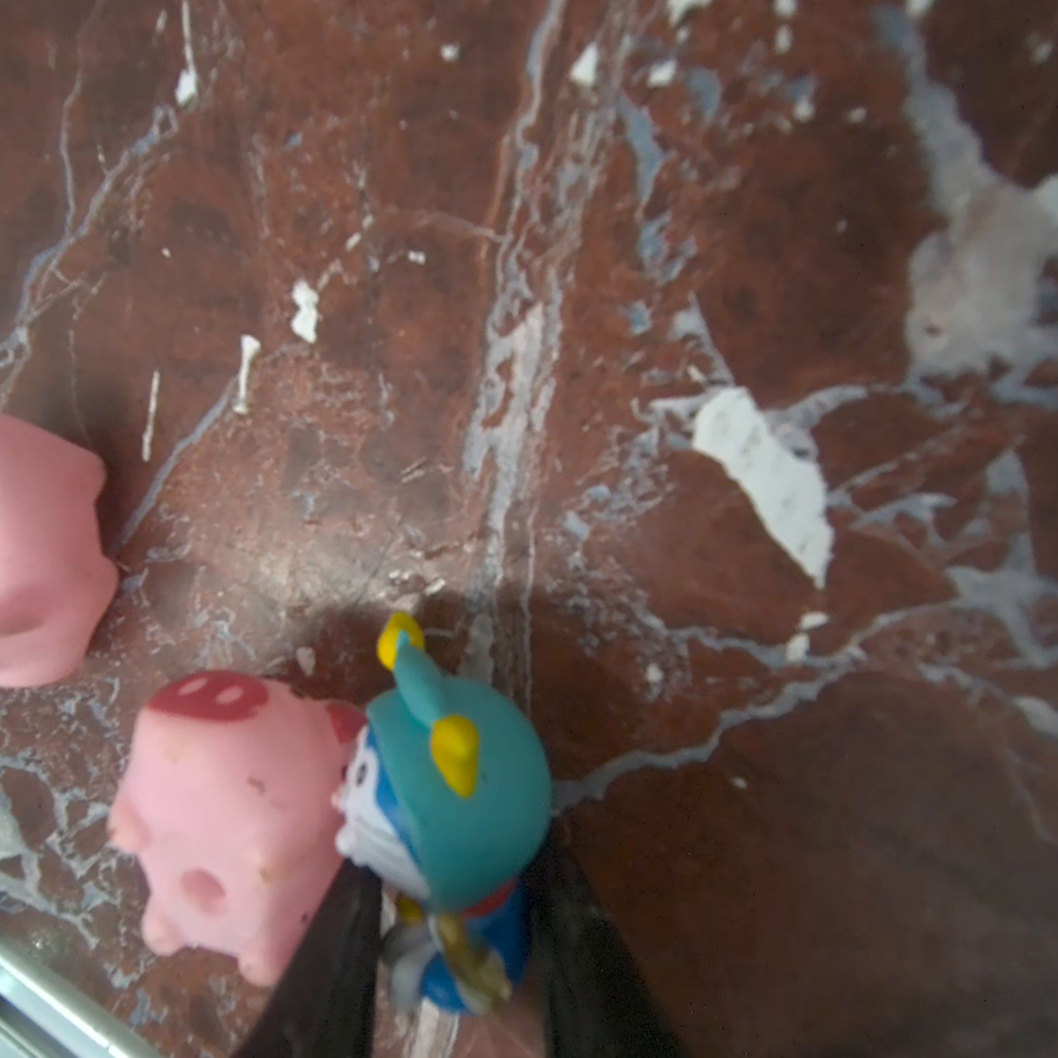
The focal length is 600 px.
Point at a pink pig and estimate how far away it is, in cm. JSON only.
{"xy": [224, 808], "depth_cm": 8.0}
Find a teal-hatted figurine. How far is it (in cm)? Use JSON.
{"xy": [452, 780], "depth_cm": 7.4}
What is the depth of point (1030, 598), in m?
0.075
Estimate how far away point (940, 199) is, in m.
0.072
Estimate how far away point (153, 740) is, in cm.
8.3
